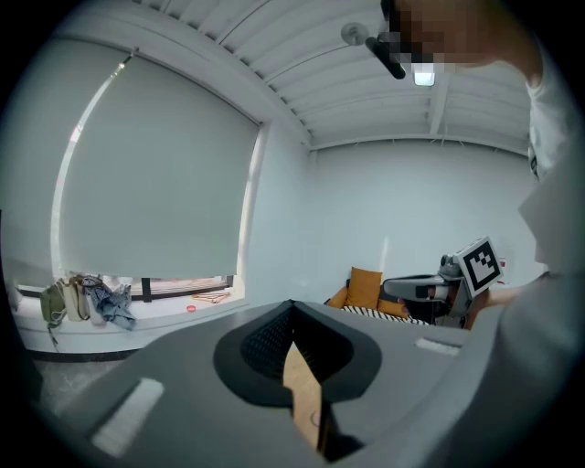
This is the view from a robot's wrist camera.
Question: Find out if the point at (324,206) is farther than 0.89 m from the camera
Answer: Yes

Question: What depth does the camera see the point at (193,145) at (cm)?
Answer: Roughly 99.4 cm

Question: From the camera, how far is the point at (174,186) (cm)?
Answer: Roughly 93.3 cm

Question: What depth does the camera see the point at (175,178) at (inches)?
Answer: Roughly 36.5 in

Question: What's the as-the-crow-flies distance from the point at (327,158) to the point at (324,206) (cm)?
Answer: Roughly 88.1 cm

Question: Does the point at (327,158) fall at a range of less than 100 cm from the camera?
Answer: No

